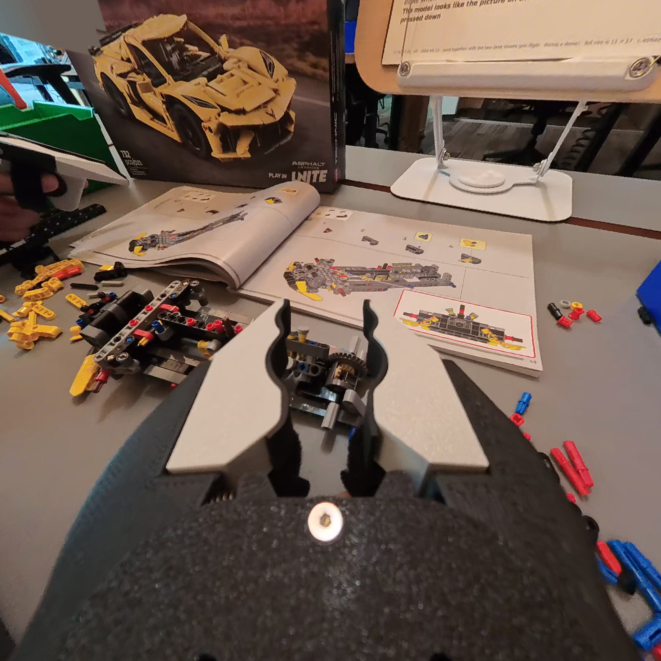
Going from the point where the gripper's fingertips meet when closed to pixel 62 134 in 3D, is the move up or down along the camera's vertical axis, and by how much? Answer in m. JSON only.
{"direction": "up", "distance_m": 0.273}

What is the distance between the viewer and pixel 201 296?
24.5 centimetres

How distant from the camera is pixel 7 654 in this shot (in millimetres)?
116

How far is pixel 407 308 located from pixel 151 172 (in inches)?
20.15

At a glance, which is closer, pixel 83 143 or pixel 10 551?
pixel 10 551

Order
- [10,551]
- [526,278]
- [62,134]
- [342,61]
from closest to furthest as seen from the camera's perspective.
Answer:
1. [10,551]
2. [526,278]
3. [342,61]
4. [62,134]

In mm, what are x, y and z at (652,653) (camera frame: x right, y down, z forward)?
(127, 128, 110)

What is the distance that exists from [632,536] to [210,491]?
200 mm

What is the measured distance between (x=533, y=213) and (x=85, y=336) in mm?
473

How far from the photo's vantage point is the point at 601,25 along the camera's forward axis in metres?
0.225

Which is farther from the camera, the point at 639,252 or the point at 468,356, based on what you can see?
the point at 639,252

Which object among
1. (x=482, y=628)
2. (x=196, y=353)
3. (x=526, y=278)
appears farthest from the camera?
(x=526, y=278)

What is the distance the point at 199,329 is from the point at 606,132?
1.934 m

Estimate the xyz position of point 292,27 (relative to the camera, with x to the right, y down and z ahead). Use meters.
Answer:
(-0.041, -0.327, 0.299)

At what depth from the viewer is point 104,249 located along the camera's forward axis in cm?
33.9

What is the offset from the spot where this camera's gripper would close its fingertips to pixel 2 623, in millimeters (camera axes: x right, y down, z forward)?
(-146, 146, -28)

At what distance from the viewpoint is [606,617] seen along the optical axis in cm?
4.2

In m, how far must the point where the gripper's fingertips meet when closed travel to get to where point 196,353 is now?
0.136

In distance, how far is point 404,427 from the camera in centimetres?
7.1

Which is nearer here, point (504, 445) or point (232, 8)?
point (504, 445)

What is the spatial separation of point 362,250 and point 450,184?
215 mm

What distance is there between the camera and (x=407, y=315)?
23.9 cm

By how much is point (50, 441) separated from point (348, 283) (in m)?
0.252

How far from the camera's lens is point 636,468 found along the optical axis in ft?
0.506

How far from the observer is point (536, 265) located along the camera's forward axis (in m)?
0.276

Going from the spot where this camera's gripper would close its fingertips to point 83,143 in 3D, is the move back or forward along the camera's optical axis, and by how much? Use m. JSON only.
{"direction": "forward", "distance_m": 0.279}

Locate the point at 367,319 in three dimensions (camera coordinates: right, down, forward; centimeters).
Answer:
(1.7, -0.5, 12.5)
